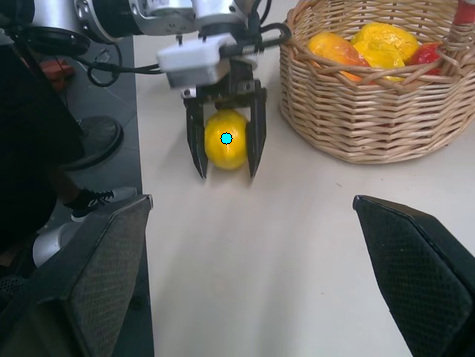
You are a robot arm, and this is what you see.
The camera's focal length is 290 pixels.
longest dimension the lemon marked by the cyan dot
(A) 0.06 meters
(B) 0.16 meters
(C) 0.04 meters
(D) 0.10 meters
A
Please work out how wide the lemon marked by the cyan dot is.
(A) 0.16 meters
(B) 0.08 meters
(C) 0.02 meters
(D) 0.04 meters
D
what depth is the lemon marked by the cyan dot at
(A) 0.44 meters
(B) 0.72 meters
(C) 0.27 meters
C
